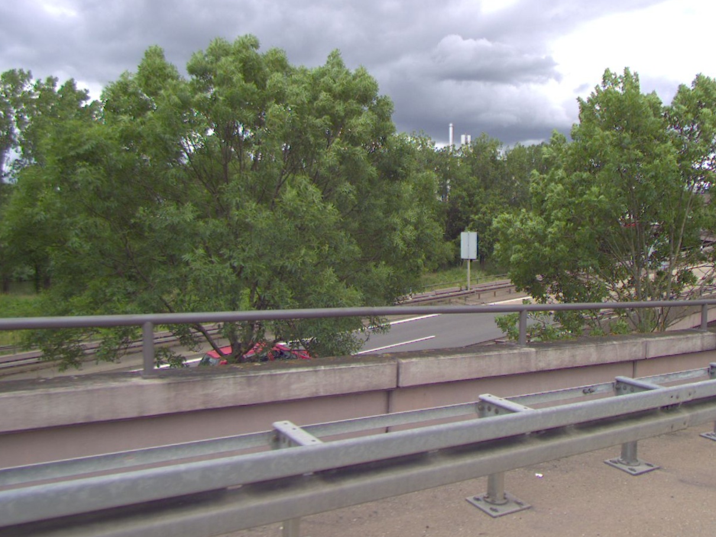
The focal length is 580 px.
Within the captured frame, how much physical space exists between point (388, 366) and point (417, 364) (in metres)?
1.62

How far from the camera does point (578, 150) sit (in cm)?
1401

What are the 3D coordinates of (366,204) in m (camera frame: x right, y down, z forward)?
(0.17, -1.18, 11.10)

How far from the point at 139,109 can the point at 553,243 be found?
29.2ft

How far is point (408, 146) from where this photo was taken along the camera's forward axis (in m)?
10.1

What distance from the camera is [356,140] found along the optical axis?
30.6 ft

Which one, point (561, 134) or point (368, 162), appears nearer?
point (368, 162)

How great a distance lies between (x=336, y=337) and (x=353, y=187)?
2606mm

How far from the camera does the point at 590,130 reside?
12656mm

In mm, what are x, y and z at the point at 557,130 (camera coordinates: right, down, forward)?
(4669, -3099, 13454)

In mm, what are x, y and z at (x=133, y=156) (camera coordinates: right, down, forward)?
(-3960, -1907, 10399)

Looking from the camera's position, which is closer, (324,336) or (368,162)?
(324,336)

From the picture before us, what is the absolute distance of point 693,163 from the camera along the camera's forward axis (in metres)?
13.1

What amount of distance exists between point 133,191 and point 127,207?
0.44 metres

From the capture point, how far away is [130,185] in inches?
488

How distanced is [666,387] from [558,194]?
22.0 ft

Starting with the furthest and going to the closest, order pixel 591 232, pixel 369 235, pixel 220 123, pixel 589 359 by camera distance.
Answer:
pixel 591 232, pixel 369 235, pixel 220 123, pixel 589 359

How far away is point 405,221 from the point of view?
33.5 ft

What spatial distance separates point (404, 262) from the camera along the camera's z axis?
12.3 meters

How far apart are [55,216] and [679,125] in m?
12.5

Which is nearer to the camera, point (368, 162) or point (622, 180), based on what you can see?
point (368, 162)

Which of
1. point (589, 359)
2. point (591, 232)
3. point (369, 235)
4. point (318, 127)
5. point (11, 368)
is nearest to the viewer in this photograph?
point (589, 359)

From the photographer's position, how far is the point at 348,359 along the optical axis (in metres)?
9.05
